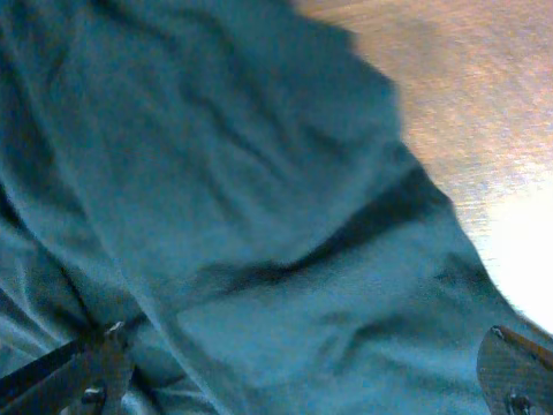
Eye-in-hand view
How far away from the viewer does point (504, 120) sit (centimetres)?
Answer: 16.2cm
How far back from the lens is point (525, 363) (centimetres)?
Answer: 7.2cm
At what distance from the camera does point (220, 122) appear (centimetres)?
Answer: 19.6cm
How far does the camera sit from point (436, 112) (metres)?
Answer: 0.169m
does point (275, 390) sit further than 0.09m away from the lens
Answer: Yes
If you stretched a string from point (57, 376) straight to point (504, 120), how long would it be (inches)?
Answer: 7.2in
